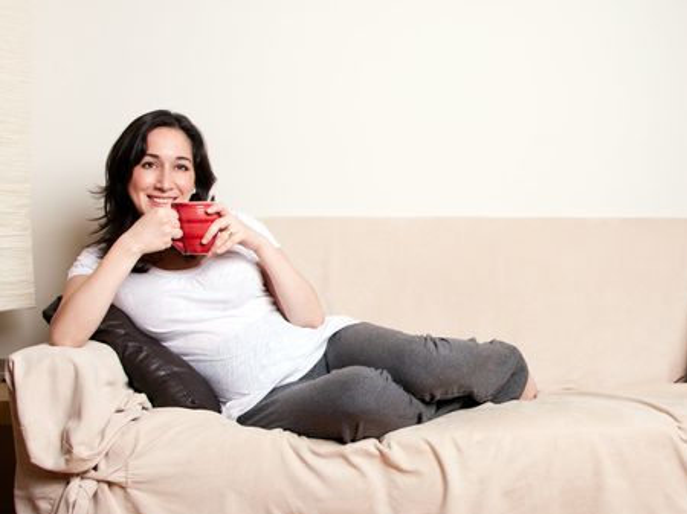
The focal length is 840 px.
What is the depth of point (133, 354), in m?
1.738
